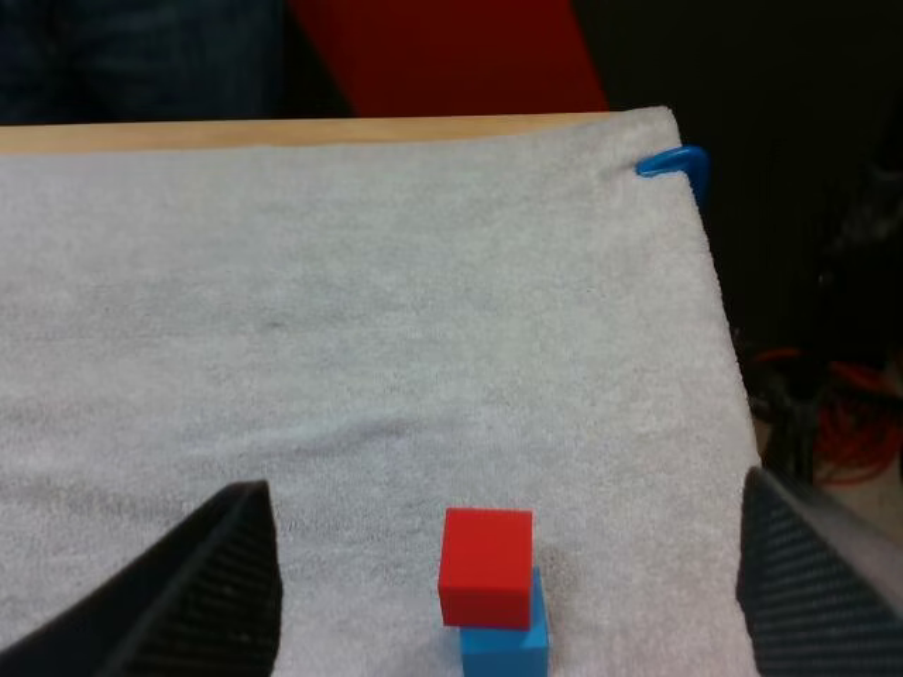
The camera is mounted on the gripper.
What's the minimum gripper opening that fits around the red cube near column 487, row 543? 37 mm.
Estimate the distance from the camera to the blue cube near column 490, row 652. 366 mm.
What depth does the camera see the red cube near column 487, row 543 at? 357 mm.
